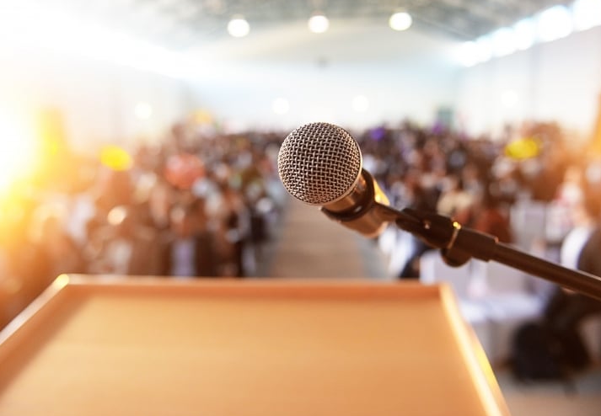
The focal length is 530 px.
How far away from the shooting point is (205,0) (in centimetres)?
1575

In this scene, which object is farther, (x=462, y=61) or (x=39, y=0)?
(x=462, y=61)

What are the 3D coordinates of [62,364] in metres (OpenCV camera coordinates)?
(-0.47, 0.31, 1.04)

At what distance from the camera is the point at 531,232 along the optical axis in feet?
16.0

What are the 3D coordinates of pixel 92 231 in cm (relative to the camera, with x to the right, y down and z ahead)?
(-181, 20, 459)

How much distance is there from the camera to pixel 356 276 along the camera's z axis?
6379 millimetres

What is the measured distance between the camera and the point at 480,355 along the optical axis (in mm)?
1037

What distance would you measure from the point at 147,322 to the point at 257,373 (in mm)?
347

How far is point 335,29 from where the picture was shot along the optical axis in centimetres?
2053

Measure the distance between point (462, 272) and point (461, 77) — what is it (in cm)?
1947

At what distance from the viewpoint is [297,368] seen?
3.30ft

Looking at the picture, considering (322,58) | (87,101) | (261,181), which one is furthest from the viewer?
(322,58)

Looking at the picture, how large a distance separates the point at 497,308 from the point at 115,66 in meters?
13.1

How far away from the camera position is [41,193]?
259 inches

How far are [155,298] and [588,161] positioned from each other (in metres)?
8.34

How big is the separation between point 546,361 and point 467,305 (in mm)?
634

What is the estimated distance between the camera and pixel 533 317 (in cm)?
384

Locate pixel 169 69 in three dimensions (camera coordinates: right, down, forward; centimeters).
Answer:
(-503, -530, 2013)

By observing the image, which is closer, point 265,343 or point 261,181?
point 265,343

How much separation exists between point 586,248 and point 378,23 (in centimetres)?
1840

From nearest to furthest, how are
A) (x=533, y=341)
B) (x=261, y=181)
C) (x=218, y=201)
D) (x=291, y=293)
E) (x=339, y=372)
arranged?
1. (x=339, y=372)
2. (x=291, y=293)
3. (x=533, y=341)
4. (x=218, y=201)
5. (x=261, y=181)

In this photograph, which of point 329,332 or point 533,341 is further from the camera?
point 533,341

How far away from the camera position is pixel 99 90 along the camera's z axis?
43.1ft
